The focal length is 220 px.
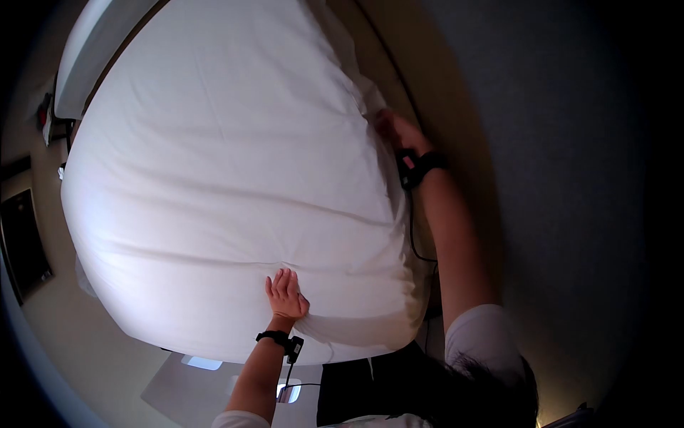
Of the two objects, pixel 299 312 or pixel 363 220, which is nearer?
pixel 363 220

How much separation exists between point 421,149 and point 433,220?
0.452 feet

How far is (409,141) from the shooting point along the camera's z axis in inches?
15.45

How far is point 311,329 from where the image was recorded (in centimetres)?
50.1

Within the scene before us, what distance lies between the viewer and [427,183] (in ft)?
1.113

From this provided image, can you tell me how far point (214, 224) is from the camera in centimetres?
44.7

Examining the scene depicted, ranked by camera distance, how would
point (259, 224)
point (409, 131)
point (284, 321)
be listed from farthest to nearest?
1. point (284, 321)
2. point (259, 224)
3. point (409, 131)

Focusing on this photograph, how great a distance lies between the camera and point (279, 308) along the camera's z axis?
0.488 meters

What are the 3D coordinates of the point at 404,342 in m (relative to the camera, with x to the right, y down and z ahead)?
(0.194, 0.330, 0.456)

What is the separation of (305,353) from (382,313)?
0.886 feet

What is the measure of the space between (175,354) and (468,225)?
2515 mm

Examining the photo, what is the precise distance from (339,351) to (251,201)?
0.440 m

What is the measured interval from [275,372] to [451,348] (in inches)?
13.47

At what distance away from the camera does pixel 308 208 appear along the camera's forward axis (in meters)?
0.393

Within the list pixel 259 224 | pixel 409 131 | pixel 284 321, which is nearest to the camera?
pixel 409 131

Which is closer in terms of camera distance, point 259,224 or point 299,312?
point 259,224

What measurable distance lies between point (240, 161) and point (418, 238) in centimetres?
38.4

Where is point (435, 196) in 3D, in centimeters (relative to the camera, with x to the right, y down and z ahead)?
(17.5, -2.4, 32.6)

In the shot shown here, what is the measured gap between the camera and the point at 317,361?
1.709 ft

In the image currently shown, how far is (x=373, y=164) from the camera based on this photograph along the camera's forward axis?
356 millimetres

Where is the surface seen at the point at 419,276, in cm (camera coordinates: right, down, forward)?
(22.6, 16.0, 48.9)

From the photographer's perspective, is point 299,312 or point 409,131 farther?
point 299,312

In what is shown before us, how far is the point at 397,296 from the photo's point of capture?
419mm
